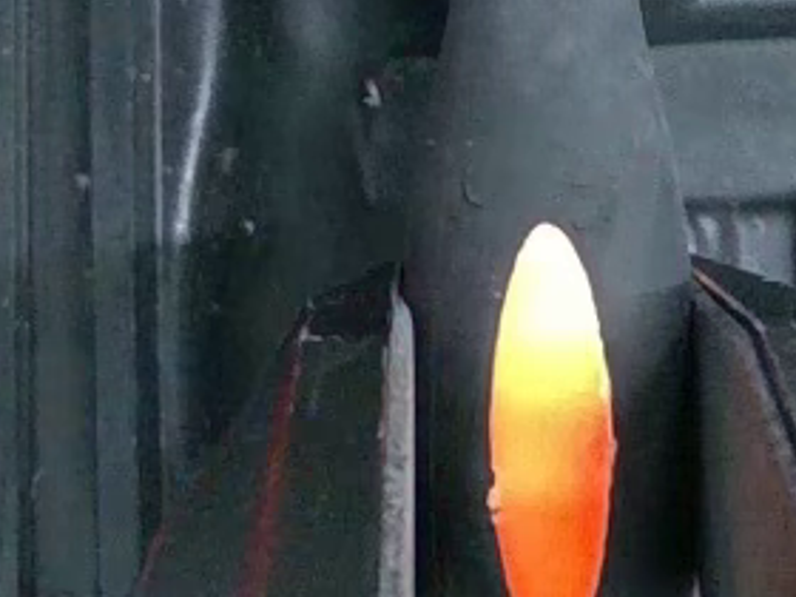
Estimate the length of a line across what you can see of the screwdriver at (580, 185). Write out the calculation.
Physical size ≈ 1.9 cm
Edge pixels: (412, 187), (673, 184)
Size in the image = √((673 − 412)² + (187 − 184)²) = 261 px
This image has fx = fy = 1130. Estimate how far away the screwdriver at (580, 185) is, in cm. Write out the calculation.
Distance from the camera = focal length × physical size ÷ size in the image = 1130 × 1.9 ÷ 261 = 8.2 cm
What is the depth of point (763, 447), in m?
0.07
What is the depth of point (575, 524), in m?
0.08
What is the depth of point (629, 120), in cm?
8.2
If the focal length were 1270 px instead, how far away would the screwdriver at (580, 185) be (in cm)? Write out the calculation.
Distance from the camera = focal length × physical size ÷ size in the image = 1270 × 1.9 ÷ 261 = 9.2 cm
